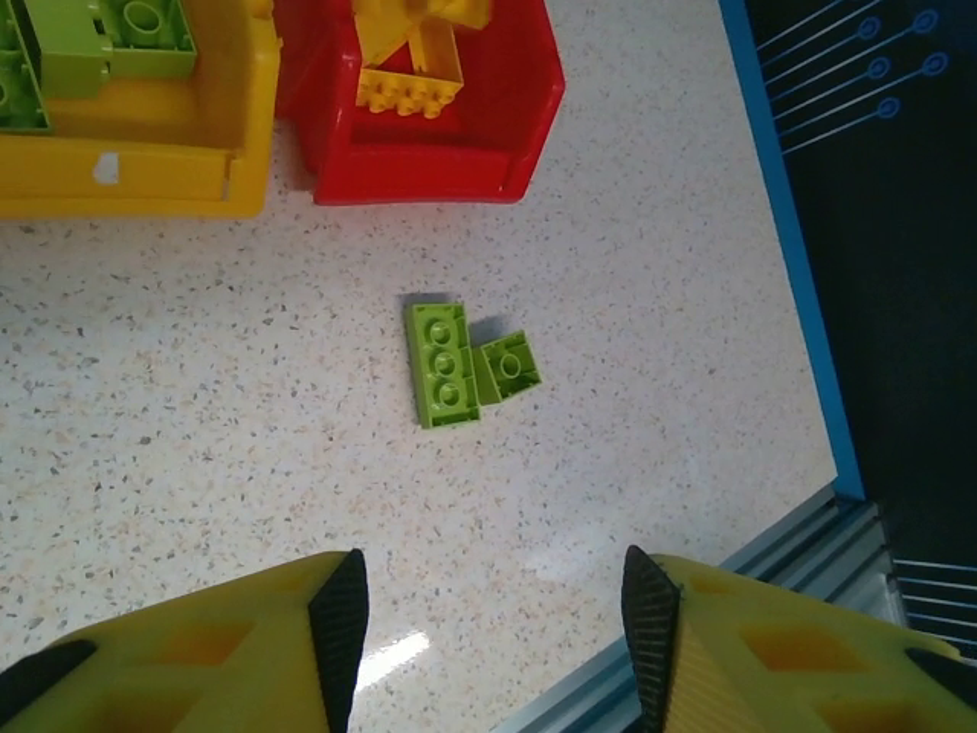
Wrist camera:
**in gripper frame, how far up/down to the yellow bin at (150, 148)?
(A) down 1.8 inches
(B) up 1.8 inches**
(B)

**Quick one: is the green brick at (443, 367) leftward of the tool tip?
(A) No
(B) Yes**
(B)

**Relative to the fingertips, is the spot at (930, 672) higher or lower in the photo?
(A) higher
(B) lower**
(B)

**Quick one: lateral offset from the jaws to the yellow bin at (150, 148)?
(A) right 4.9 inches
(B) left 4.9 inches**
(B)

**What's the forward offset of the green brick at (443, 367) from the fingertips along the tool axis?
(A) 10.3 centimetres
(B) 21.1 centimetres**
(B)

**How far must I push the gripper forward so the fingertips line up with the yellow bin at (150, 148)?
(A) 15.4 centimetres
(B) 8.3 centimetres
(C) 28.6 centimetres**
(A)

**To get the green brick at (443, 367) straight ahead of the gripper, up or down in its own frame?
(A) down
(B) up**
(A)

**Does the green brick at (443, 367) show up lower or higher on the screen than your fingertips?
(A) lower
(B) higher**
(B)

